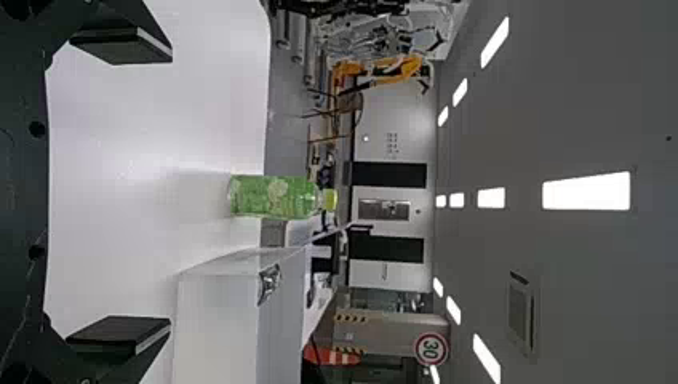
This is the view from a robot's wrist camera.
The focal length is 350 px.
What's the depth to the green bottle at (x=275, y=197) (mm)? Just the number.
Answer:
456
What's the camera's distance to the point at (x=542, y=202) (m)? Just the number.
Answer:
3.667
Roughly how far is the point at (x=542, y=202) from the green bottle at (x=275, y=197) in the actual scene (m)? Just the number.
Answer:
3.923
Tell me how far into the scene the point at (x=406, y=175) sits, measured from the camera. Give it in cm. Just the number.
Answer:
776.7
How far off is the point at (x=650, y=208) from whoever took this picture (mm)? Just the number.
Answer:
2240
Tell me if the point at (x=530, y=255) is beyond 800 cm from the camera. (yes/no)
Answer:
no
